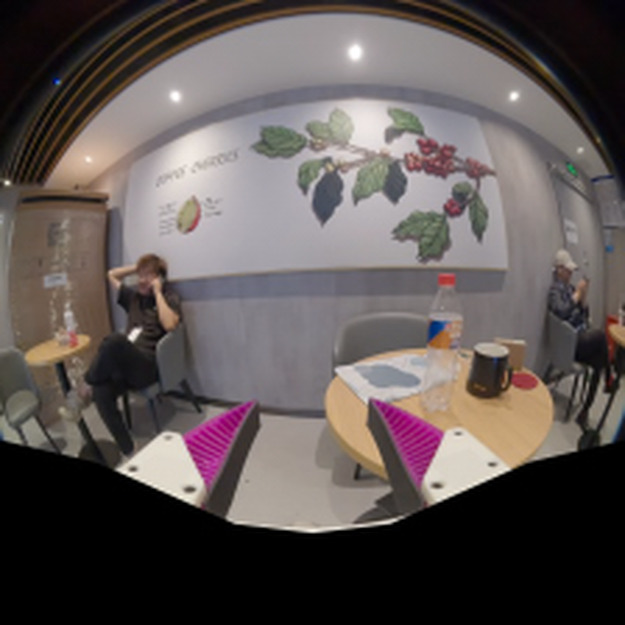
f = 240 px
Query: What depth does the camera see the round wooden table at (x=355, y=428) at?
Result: Roughly 40.2 cm
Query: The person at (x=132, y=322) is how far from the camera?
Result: Roughly 139.7 cm
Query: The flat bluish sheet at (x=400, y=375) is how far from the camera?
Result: Roughly 59.7 cm
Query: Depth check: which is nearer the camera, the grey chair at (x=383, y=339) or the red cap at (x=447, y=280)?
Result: The red cap
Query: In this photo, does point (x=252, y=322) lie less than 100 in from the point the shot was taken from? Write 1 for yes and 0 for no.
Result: 1
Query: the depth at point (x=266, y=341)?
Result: Roughly 163.8 cm
